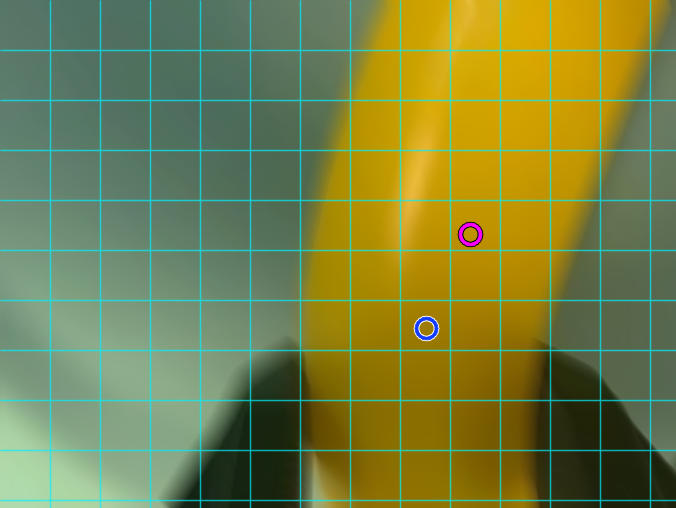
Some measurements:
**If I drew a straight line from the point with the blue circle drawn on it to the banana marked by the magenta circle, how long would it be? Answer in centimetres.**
1.5cm

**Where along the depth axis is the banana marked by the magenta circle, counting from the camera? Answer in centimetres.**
10.5cm

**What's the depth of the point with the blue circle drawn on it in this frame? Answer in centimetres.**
10.7cm

